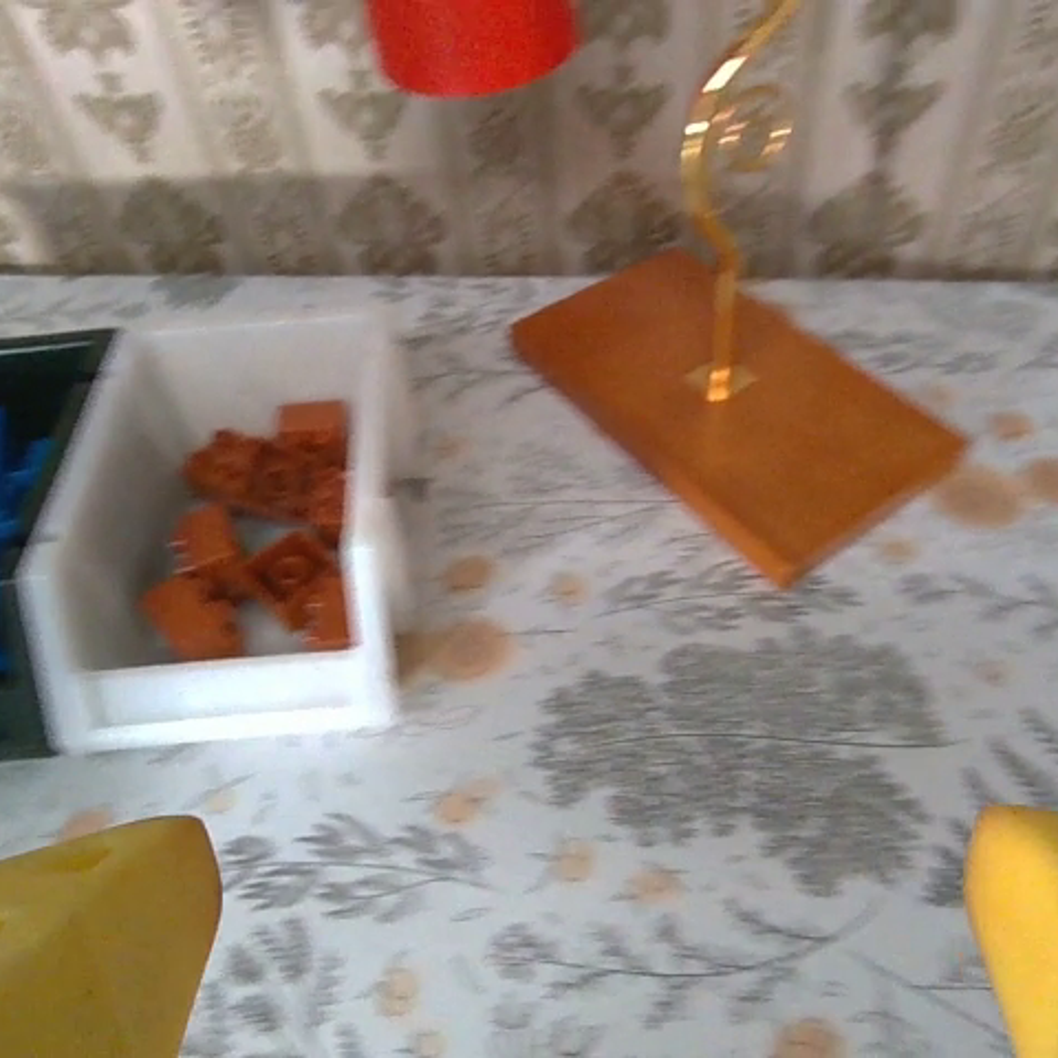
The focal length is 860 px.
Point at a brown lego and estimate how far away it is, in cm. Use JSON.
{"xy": [195, 622], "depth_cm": 33.0}
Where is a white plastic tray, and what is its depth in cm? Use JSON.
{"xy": [186, 380], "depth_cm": 39.1}
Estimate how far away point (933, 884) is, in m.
0.290
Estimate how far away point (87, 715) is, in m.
0.300
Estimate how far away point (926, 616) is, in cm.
35.8
